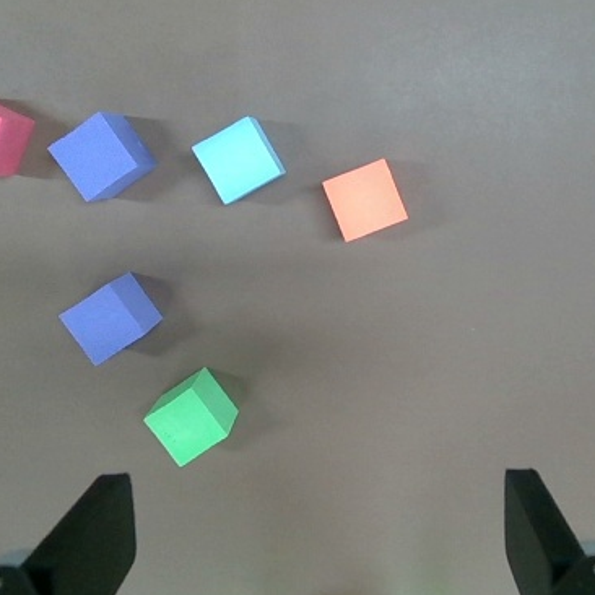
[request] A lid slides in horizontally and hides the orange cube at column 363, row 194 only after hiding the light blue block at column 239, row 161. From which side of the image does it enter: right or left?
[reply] Left
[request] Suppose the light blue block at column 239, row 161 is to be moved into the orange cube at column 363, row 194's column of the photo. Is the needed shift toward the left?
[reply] No
